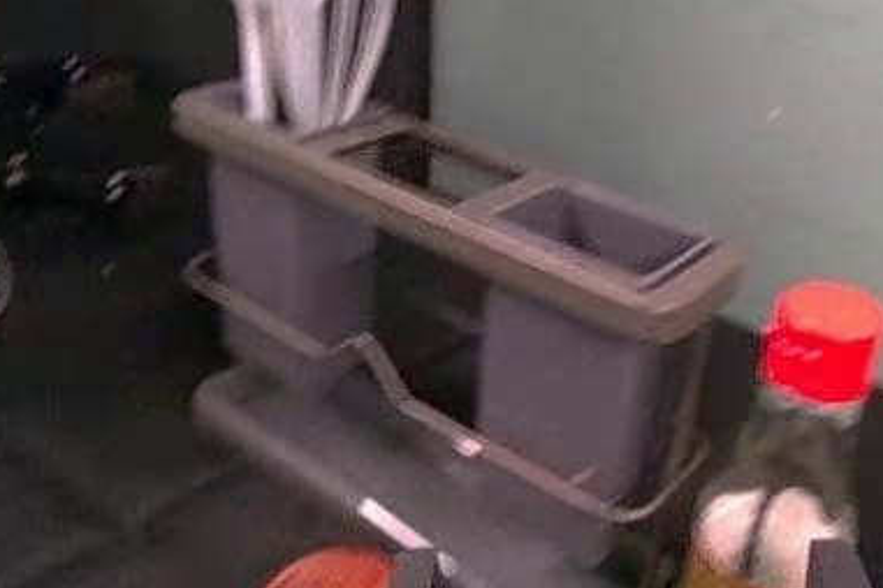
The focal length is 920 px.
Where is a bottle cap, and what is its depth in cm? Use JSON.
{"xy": [828, 327], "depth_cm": 24.3}
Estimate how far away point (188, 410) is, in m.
0.441
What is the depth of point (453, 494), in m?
0.403
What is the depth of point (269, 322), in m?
0.381
